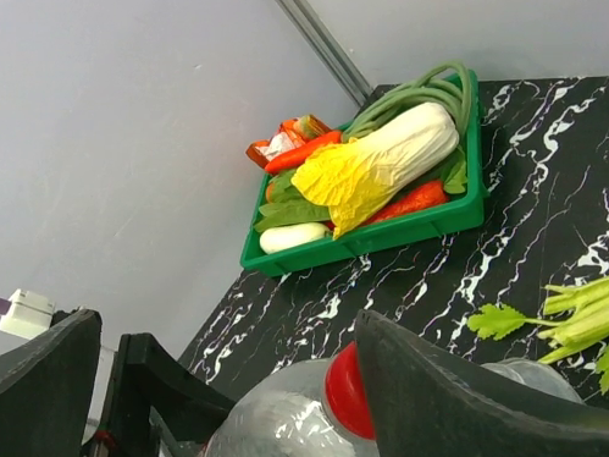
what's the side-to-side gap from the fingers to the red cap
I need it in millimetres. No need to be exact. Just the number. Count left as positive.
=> -36
